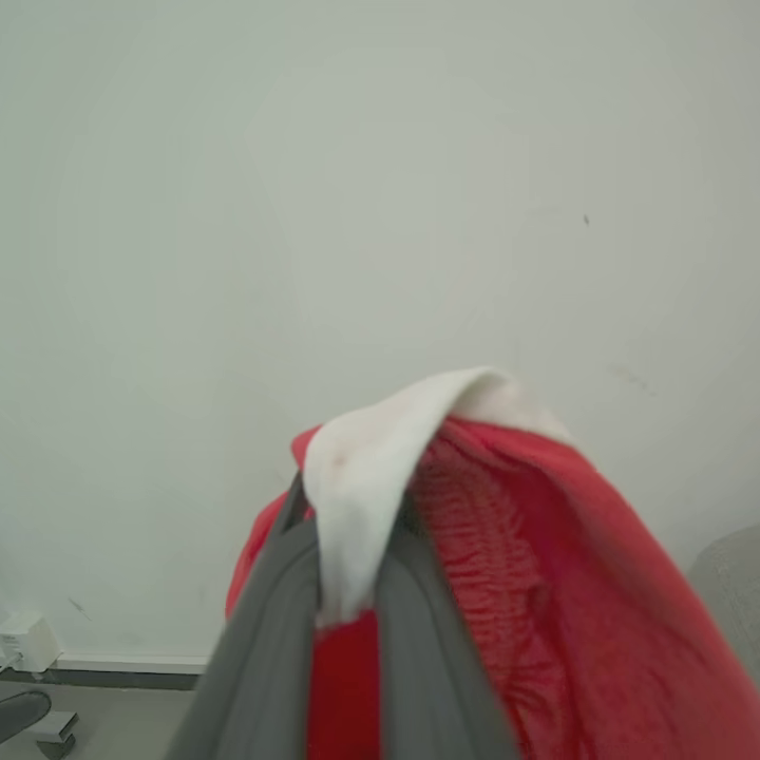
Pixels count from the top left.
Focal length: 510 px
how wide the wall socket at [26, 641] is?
10.2 cm
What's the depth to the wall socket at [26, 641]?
90.6 cm
